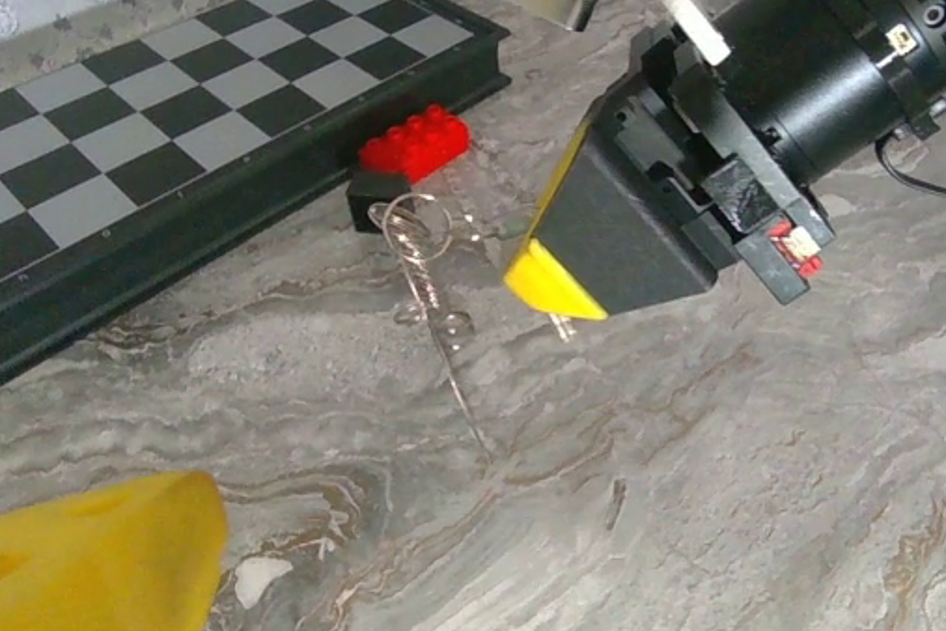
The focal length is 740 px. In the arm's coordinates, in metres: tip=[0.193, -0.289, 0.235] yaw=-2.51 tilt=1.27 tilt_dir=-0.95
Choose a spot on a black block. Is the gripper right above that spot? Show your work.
Black block: at (374, 196)
Spot straight below the gripper: below the image
Offset right in the image ≈ -0.111 m
Offset up in the image ≈ 0.267 m
Image right, in the arm's axes = (cos(yaw), sin(yaw)) = (cos(-2.51), sin(-2.51)) = (-0.807, -0.590)
Image up, in the arm's axes = (-sin(yaw), cos(yaw)) = (0.590, -0.807)
Move = offset right × image right + offset up × image up = -0.111 × (-0.807, -0.590) + 0.267 × (0.590, -0.807) = (0.247, -0.150) m
Goal = tip + move = (0.193, -0.289) + (0.247, -0.150) = (0.440, -0.439) m
Length of the move = √(0.247² + (-0.150)²) = 0.289 m
Lined up (within 0.02 m)? 0.289 ≥ 0.02, so no
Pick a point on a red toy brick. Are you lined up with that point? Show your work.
Red toy brick: at (415, 139)
Spot straight below the gripper: below the image
Offset right in the image ≈ -0.099 m
Offset up in the image ≈ 0.329 m
Image right, in the arm's axes = (cos(yaw), sin(yaw)) = (cos(-2.51), sin(-2.51)) = (-0.807, -0.590)
Image up, in the arm's axes = (-sin(yaw), cos(yaw)) = (0.590, -0.807)
Move = offset right × image right + offset up × image up = -0.099 × (-0.807, -0.590) + 0.329 × (0.590, -0.807) = (0.274, -0.207) m
Goal = tip + move = (0.193, -0.289) + (0.274, -0.207) = (0.467, -0.496) m
Length of the move = √(0.274² + (-0.207)²) = 0.343 m
Lined up (within 0.02 m)? 0.343 ≥ 0.02, so no
